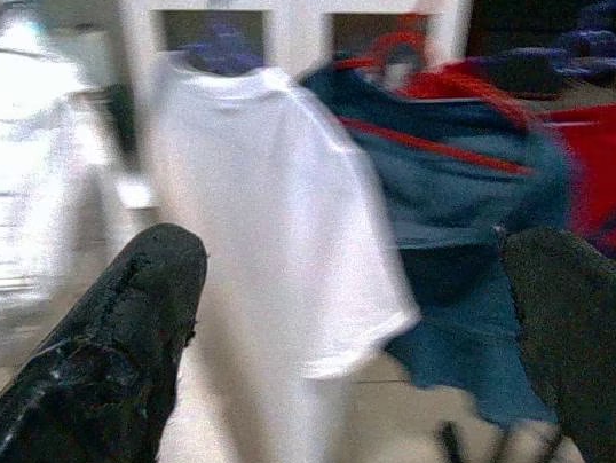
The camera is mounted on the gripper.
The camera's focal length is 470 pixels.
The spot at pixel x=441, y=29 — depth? About 94.4 cm from the camera.
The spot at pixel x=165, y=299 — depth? About 7.8 cm from the camera.
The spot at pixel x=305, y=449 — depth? About 49.2 cm from the camera.
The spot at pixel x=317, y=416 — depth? About 46.5 cm from the camera.
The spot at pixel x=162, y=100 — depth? About 48.9 cm from the camera.
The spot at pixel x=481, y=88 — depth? About 36.9 cm from the camera.
